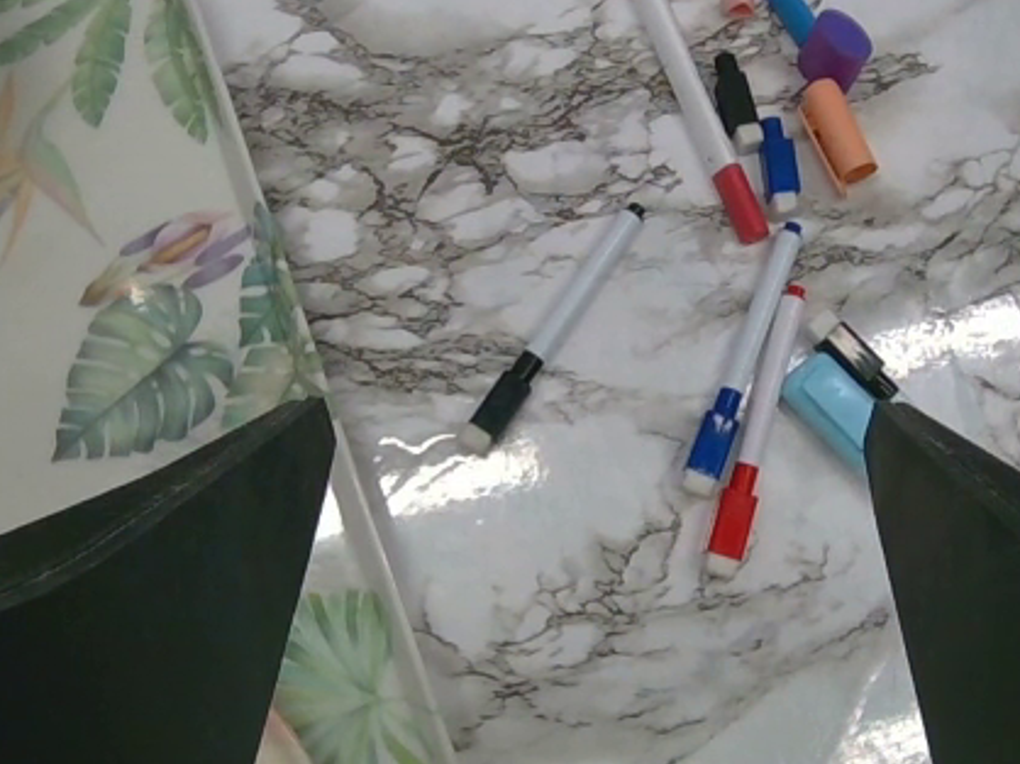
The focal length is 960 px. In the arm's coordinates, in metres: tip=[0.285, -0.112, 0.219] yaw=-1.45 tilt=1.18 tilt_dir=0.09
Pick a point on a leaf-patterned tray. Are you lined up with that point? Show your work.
Leaf-patterned tray: at (76, 308)
Spot straight below the gripper: (572, 522)
Offset right in the image ≈ -0.179 m
Offset up in the image ≈ 0.073 m
Image right, in the arm's axes = (cos(yaw), sin(yaw)) = (cos(-1.45), sin(-1.45)) = (0.121, -0.993)
Image up, in the arm's axes = (-sin(yaw), cos(yaw)) = (0.993, 0.121)
Move = offset right × image right + offset up × image up = -0.179 × (0.121, -0.993) + 0.073 × (0.993, 0.121) = (0.051, 0.187) m
Target = tip + move = (0.285, -0.112) + (0.051, 0.187) = (0.336, 0.075) m
Distance to move = √(0.051² + 0.187²) = 0.194 m
Lined up (within 0.02 m)? 0.194 ≥ 0.02, so no
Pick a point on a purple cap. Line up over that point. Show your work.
Purple cap: at (835, 47)
Spot straight below the gripper: (572, 522)
Offset right in the image ≈ 0.098 m
Offset up in the image ≈ 0.177 m
Image right, in the arm's axes = (cos(yaw), sin(yaw)) = (cos(-1.45), sin(-1.45)) = (0.121, -0.993)
Image up, in the arm's axes = (-sin(yaw), cos(yaw)) = (0.993, 0.121)
Move = offset right × image right + offset up × image up = 0.098 × (0.121, -0.993) + 0.177 × (0.993, 0.121) = (0.188, -0.076) m
Target = tip + move = (0.285, -0.112) + (0.188, -0.076) = (0.473, -0.188) m
Distance to move = √(0.188² + (-0.076)²) = 0.203 m
Lined up before moving (within 0.02 m)? 0.203 ≥ 0.02, so no
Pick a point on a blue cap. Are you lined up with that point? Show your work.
Blue cap: at (786, 3)
Spot straight below the gripper: (572, 522)
Offset right in the image ≈ 0.085 m
Offset up in the image ≈ 0.209 m
Image right, in the arm's axes = (cos(yaw), sin(yaw)) = (cos(-1.45), sin(-1.45)) = (0.121, -0.993)
Image up, in the arm's axes = (-sin(yaw), cos(yaw)) = (0.993, 0.121)
Move = offset right × image right + offset up × image up = 0.085 × (0.121, -0.993) + 0.209 × (0.993, 0.121) = (0.218, -0.059) m
Target = tip + move = (0.285, -0.112) + (0.218, -0.059) = (0.503, -0.171) m
Distance to move = √(0.218² + (-0.059)²) = 0.226 m
Lined up (within 0.02 m)? 0.226 ≥ 0.02, so no
